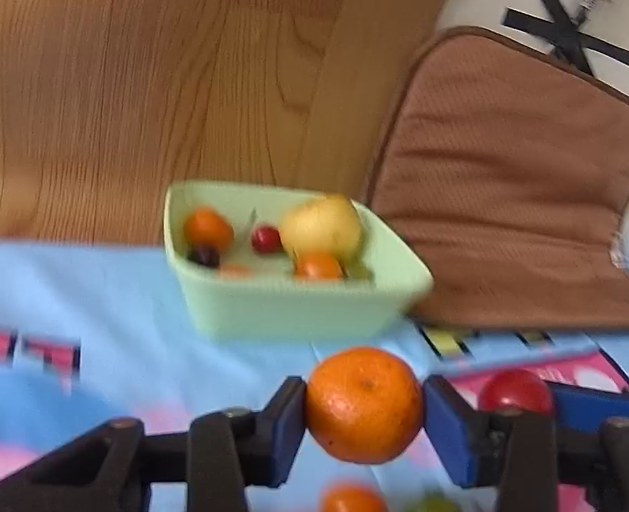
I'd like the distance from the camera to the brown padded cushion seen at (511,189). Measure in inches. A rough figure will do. About 20 inches.
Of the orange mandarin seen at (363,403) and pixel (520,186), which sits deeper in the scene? Pixel (520,186).
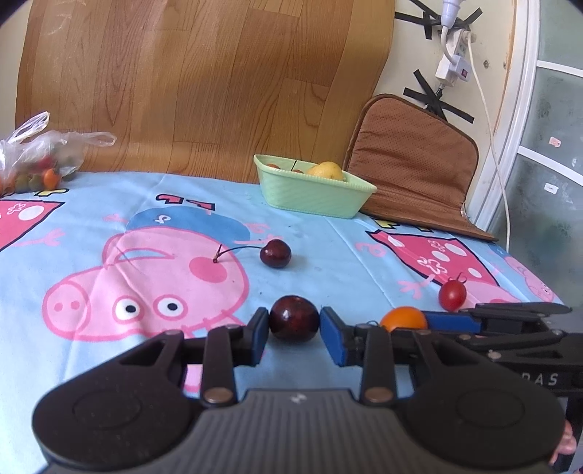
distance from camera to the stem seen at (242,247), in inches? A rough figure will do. About 10 inches.
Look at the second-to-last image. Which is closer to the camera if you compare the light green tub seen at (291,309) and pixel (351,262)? The light green tub seen at (291,309).
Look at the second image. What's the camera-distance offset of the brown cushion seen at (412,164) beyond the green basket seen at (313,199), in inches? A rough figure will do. About 7 inches.
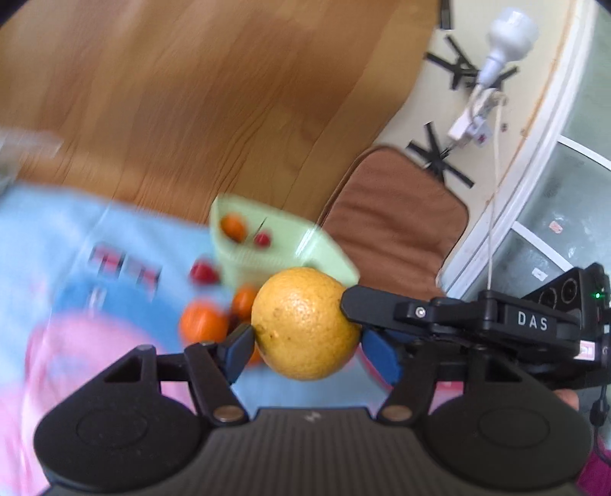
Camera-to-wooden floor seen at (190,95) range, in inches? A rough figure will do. About 12 inches.
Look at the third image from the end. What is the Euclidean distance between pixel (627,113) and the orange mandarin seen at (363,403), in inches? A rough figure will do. About 22 inches.
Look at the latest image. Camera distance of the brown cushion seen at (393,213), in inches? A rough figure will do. About 20 inches.
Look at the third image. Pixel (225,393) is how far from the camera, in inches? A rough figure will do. About 3 inches.
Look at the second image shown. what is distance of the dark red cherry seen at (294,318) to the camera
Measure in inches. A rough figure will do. About 6 inches.
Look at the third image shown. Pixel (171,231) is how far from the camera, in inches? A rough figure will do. About 13 inches.
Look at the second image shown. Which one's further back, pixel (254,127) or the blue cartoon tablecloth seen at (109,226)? Pixel (254,127).
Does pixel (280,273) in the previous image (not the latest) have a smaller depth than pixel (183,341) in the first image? Yes.
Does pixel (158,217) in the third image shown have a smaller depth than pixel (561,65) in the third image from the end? Yes.
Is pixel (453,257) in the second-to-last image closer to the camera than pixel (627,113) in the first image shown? Yes.
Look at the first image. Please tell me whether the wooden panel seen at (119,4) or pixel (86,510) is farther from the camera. The wooden panel seen at (119,4).
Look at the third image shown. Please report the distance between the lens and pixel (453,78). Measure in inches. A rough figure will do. About 16 inches.
